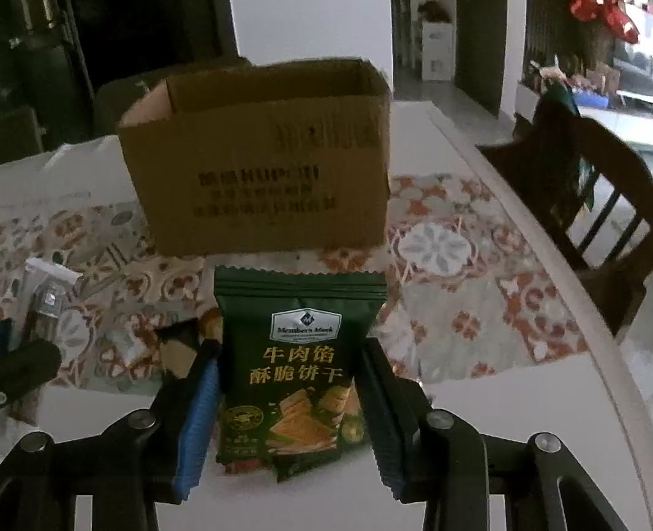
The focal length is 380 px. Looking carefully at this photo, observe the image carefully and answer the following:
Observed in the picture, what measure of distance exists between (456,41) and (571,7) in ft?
4.68

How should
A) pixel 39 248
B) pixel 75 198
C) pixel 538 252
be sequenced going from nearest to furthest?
pixel 538 252 → pixel 39 248 → pixel 75 198

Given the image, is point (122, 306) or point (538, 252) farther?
point (538, 252)

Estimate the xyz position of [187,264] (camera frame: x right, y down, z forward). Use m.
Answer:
(-0.140, 0.000, 0.362)

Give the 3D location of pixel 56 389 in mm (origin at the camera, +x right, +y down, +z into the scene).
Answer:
(-225, 110, 248)

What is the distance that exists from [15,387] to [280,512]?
166mm

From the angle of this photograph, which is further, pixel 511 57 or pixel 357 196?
pixel 511 57

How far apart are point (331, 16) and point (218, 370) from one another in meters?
1.44

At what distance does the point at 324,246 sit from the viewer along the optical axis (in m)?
0.37

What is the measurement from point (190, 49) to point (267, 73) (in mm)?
1307

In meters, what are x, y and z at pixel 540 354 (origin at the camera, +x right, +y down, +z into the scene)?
(0.174, 0.073, 0.264)

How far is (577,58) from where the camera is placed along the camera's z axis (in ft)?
6.10

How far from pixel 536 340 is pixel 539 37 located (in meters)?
2.54

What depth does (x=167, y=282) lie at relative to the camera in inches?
13.53

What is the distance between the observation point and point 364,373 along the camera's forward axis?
0.11m

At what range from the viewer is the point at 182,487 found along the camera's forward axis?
6.5cm

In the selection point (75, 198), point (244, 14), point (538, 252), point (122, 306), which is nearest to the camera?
point (122, 306)

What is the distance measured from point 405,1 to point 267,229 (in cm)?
389.8

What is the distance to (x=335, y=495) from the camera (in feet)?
0.66

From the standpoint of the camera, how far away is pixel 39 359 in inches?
4.44

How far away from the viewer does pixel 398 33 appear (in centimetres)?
328.2

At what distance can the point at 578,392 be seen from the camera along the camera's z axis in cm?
23.4

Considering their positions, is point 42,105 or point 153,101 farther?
point 42,105
